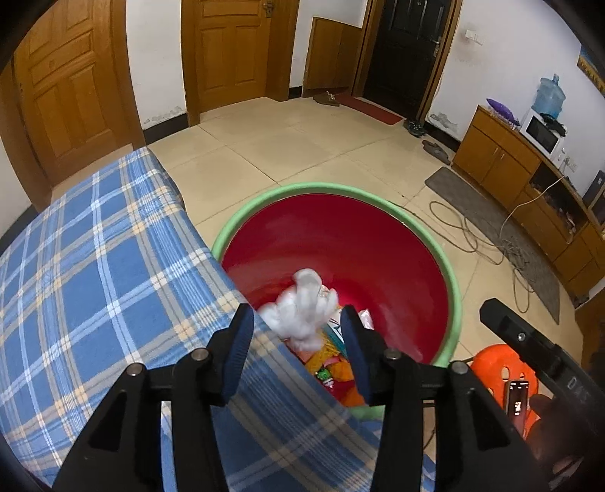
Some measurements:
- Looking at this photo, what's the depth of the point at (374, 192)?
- 114.1 centimeters
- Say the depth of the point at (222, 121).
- 149.8 centimeters
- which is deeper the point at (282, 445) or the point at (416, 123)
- the point at (416, 123)
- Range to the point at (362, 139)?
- 151.3 centimeters
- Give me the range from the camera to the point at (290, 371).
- 13.2 centimeters
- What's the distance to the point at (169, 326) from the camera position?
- 13.8 centimeters
